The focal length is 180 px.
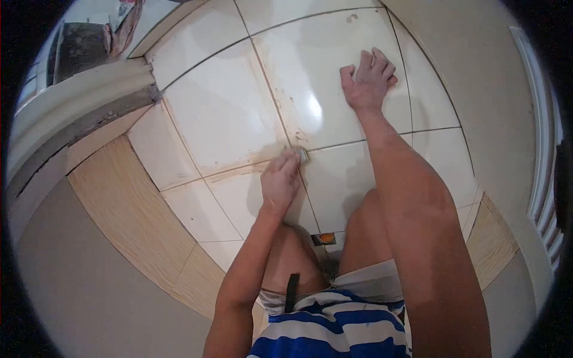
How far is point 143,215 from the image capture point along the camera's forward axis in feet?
1.727

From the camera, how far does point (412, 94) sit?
0.989 ft

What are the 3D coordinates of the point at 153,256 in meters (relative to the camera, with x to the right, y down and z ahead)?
(-0.516, 0.268, 0.524)

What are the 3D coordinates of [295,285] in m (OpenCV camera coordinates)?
(0.018, 0.256, 0.425)

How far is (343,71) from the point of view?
29.6 cm

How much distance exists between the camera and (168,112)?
0.417 meters

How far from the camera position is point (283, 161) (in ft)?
1.246

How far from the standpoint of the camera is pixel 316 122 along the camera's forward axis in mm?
391

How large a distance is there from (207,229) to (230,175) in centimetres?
31.6

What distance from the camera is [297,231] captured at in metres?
0.524

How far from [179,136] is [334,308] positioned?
586mm

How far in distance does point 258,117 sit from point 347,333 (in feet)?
1.511

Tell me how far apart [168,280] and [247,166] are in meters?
0.570

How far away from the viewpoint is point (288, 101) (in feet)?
1.222

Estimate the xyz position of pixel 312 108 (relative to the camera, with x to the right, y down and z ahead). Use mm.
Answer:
(54, -168, 371)

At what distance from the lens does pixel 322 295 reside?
36.4 cm
